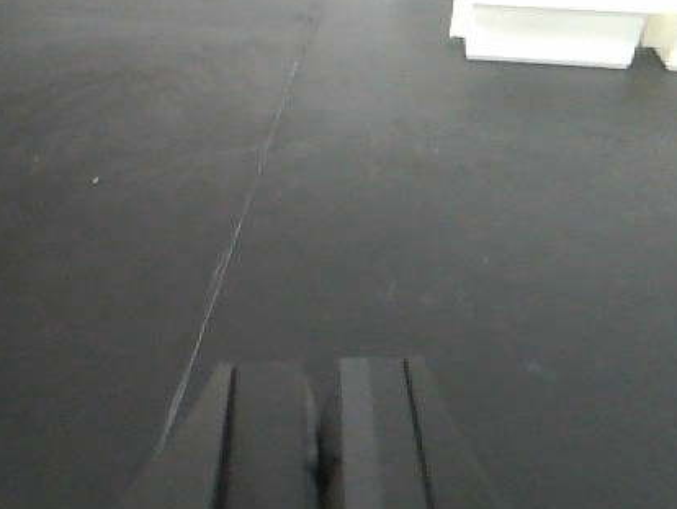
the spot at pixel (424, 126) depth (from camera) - 21.4 inches
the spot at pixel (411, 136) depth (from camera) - 20.9 inches
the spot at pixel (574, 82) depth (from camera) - 24.3 inches
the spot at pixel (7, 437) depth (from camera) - 12.0 inches
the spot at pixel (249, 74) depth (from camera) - 23.9 inches
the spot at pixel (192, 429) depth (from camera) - 3.8 inches
